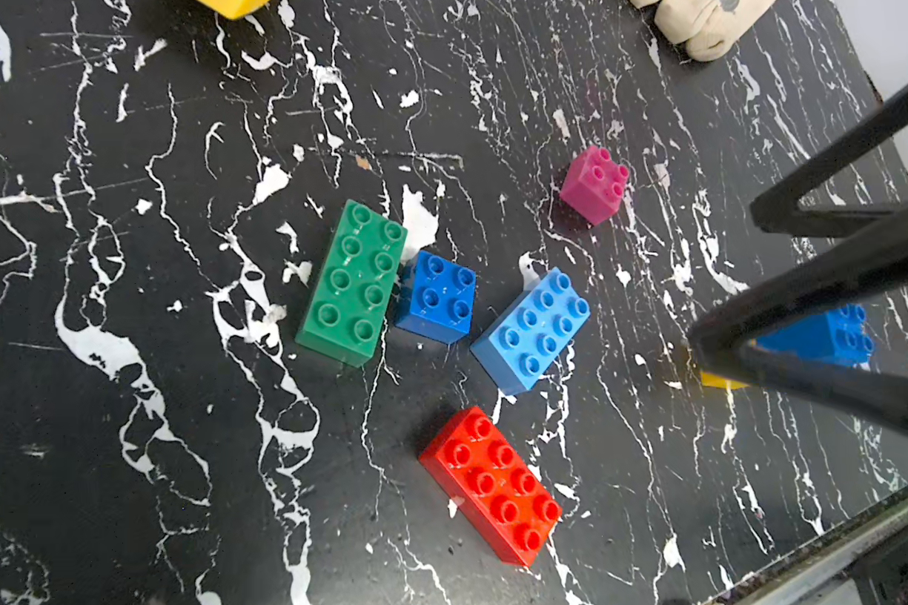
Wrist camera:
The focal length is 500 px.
* **true width of the pink brick at (591, 191):** 0.037 m
* **width of the blue brick at (522, 342) in scene:** 0.033 m
* **grip width for the green brick at (339, 330):** 0.031 m
